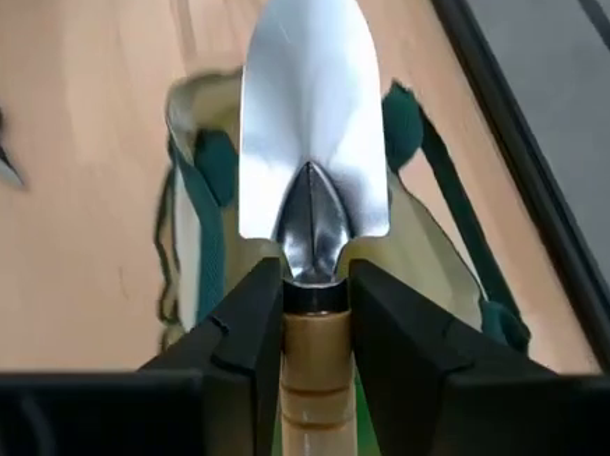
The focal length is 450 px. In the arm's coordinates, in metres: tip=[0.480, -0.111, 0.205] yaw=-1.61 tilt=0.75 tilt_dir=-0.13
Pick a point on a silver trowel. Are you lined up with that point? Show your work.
Silver trowel: at (311, 149)
Spot straight below the gripper: (321, 281)
Error right in the image ≈ -0.004 m
Error up in the image ≈ 0.026 m
Image right, in the arm's axes = (cos(yaw), sin(yaw)) = (cos(-1.61), sin(-1.61)) = (-0.039, -0.999)
Image up, in the arm's axes = (-sin(yaw), cos(yaw)) = (0.999, -0.039)
Move = error right · image right + error up · image up = -0.004 · (-0.039, -0.999) + 0.026 · (0.999, -0.039) = (0.026, 0.003) m
New position = tip + move = (0.480, -0.111) + (0.026, 0.003) = (0.506, -0.108) m
Length of the move = √(0.026² + 0.003²) = 0.026 m
Lined up (within 0.02 m)? 0.026 ≥ 0.02, so no
